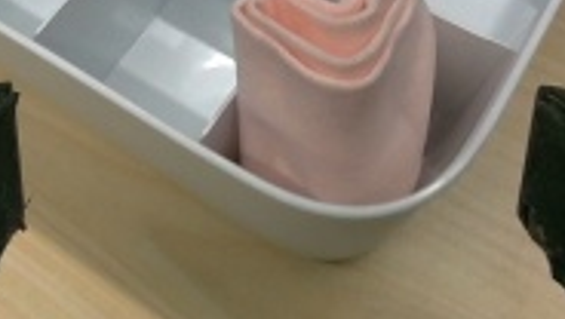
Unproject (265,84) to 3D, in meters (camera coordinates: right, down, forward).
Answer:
(-0.004, -0.018, 0.160)

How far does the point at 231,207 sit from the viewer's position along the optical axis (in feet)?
0.647

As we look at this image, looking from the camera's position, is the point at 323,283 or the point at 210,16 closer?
the point at 323,283

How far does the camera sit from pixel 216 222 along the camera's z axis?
23.2 cm

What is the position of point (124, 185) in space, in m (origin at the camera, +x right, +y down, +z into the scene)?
(-0.057, 0.009, 0.235)

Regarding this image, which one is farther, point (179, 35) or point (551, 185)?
point (179, 35)

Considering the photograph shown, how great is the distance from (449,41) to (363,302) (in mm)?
88

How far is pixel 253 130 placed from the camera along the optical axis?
0.175 m

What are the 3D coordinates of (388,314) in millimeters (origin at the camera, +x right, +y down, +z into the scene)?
(33, 49, 225)

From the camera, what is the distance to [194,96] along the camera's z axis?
0.246m

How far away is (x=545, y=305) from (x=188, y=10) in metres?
0.161

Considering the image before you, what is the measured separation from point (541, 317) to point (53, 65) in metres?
0.169

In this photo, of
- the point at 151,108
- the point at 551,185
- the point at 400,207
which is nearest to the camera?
the point at 551,185

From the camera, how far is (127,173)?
23.7cm

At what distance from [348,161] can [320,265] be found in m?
0.073

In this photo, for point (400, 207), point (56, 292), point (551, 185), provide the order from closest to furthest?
point (551, 185) < point (400, 207) < point (56, 292)

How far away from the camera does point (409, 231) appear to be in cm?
23.4

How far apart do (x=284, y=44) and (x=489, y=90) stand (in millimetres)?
64

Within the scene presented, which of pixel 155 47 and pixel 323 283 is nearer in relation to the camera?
pixel 323 283

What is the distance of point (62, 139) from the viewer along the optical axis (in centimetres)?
24.1

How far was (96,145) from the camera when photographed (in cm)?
24.0

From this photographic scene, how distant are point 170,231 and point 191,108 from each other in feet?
0.150

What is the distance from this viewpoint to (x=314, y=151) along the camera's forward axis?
0.540 ft
